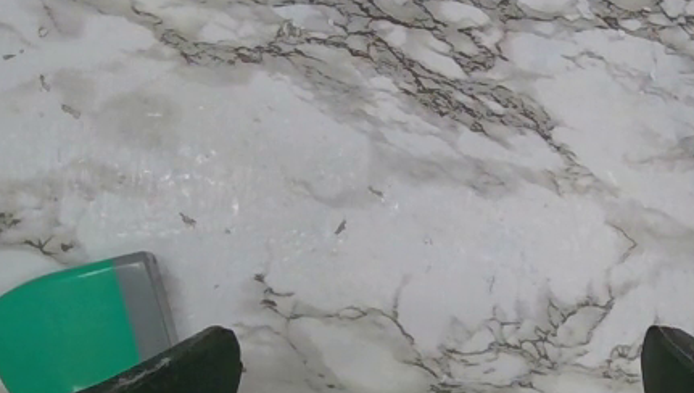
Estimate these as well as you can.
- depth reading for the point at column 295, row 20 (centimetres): 28
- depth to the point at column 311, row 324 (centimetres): 27
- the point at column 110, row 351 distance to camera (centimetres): 24
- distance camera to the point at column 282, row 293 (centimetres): 27
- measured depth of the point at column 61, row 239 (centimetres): 26
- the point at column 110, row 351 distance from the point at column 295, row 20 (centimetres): 14
